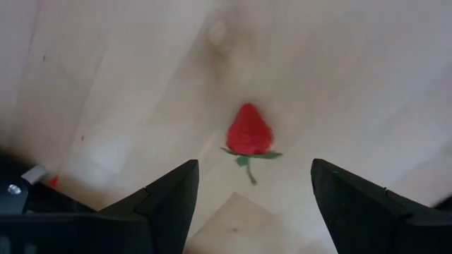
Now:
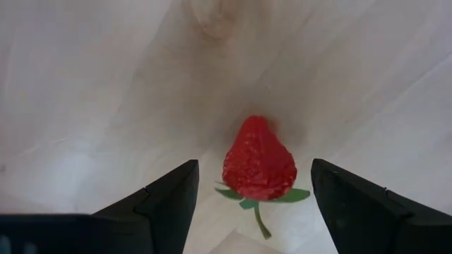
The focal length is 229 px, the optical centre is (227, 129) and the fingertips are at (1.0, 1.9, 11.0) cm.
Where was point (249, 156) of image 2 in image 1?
[242, 128]
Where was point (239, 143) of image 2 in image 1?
[237, 120]
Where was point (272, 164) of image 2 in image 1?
[257, 133]
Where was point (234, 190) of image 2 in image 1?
[232, 149]
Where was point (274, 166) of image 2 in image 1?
[258, 134]
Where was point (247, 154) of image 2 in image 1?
[241, 126]
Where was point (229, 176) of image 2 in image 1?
[230, 141]
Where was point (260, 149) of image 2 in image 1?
[250, 124]
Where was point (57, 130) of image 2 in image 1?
[119, 112]
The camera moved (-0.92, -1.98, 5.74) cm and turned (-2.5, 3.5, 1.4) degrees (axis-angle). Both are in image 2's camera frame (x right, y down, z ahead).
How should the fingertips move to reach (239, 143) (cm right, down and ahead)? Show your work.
In image 1: (237, 120)
Lens distortion: small
With the camera's turn undone = (237, 120) rotated by (2.5, -3.5, -1.4) degrees = (223, 110)
Parallax in y = 110 - 143 = -33 px
Pixels from centre = 110 - 129 = -19 px
Depth = (focal length * move down - pixels from centre * move ahead) / parallax = (229 * (-1.98) - (-19) * 5.74) / (-33) = (-453.42 - (-109.06)) / (-33) = -344.36 / (-33) = 10.4 cm
Right of the camera = (x - centre x) * depth / focal length = (239 - 227) * 10.4 / 229 = 0.5 cm
Down from the camera = (y - centre y) * depth / focal length = (143 - 129) * 10.4 / 229 = 0.6 cm
From the fingertips = (right, down, depth) - fingertips = (0.5, 0.6, 10.4) - (1.0, 1.9, 11.0) = (-0.5, -1.3, -0.6) cm
Between the fingers? maybe
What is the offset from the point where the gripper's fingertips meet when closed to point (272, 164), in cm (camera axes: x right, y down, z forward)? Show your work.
In image 1: (257, 133)
Lens distortion: small
With the camera's turn undone = (257, 133) rotated by (2.5, -3.5, -1.4) degrees = (243, 122)
Parallax in y = 122 - 164 = -42 px
Pixels from centre = 122 - 129 = -7 px
Depth = (focal length * move down - pixels from centre * move ahead) / parallax = (229 * (-1.98) - (-7) * 5.74) / (-42) = (-453.42 - (-40.18)) / (-42) = -413.24 / (-42) = 9.8 cm
Right of the camera = (x - centre x) * depth / focal length = (272 - 227) * 9.8 / 229 = 1.9 cm
Down from the camera = (y - centre y) * depth / focal length = (164 - 129) * 9.8 / 229 = 1.5 cm
From the fingertips = (right, down, depth) - fingertips = (1.9, 1.5, 9.8) - (1.0, 1.9, 11.0) = (0.9, -0.4, -1.2) cm
Between the fingers? yes
